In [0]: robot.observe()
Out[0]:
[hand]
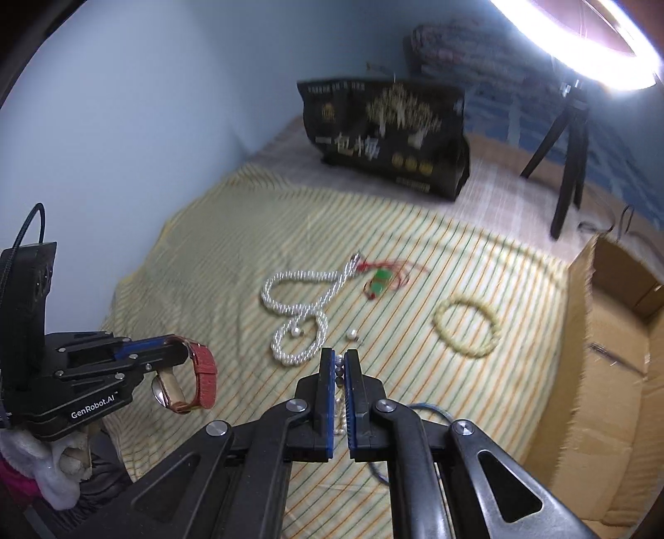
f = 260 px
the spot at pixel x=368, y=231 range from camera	279 millimeters.
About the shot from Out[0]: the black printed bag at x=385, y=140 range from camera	279 millimeters.
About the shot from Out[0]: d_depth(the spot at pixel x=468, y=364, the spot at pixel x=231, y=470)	129 millimeters.
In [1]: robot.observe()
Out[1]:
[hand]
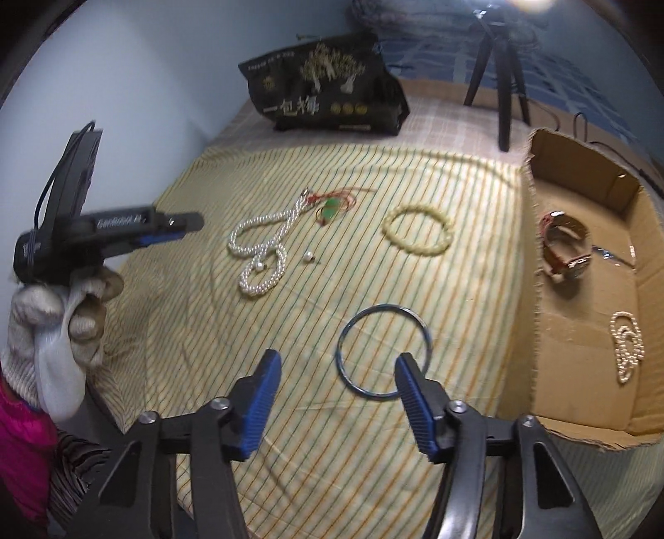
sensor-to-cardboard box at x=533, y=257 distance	123 millimeters.
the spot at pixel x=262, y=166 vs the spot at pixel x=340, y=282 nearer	The spot at pixel x=340, y=282.
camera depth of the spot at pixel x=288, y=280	235 millimeters.
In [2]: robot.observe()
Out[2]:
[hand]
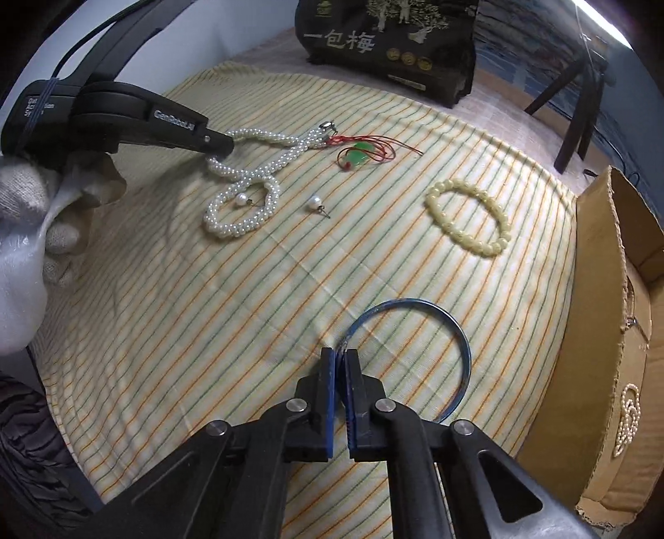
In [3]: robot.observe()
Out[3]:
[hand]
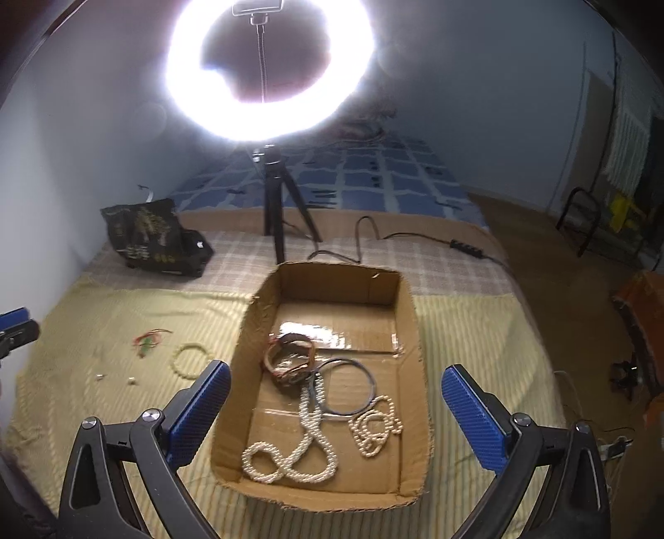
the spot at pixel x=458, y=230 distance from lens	512 millimeters.
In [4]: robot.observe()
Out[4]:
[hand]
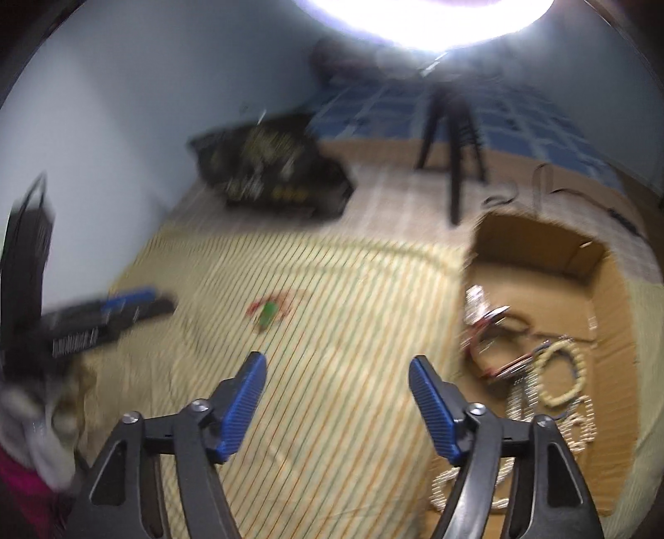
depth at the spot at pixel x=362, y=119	528 millimeters.
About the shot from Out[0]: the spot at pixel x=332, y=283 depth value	256 millimeters.
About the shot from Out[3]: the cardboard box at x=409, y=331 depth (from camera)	271 millimeters.
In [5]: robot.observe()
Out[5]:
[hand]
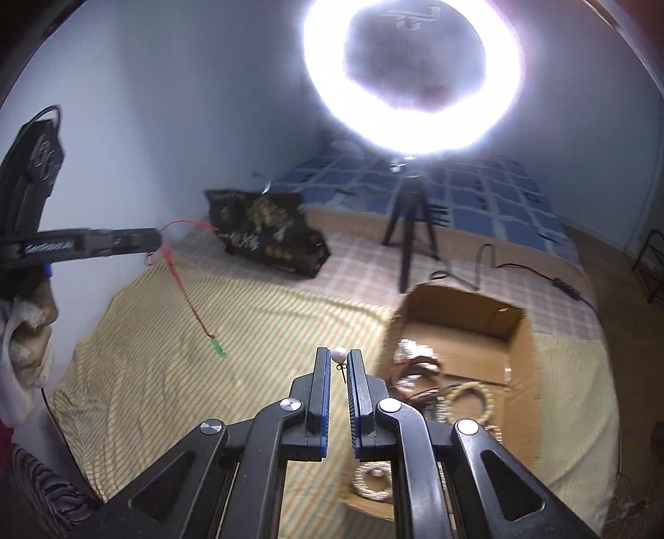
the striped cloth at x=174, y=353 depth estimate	334 millimeters.
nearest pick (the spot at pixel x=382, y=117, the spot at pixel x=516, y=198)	The spot at pixel x=382, y=117.
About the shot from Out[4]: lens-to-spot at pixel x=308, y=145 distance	247 millimeters.
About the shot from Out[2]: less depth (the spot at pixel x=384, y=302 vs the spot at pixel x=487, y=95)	The spot at pixel x=384, y=302.
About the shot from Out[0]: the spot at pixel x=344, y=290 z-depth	250 millimeters.
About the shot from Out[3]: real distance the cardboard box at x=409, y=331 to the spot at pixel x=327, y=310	118 millimeters.
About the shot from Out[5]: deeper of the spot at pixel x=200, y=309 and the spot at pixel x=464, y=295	The spot at pixel x=200, y=309.
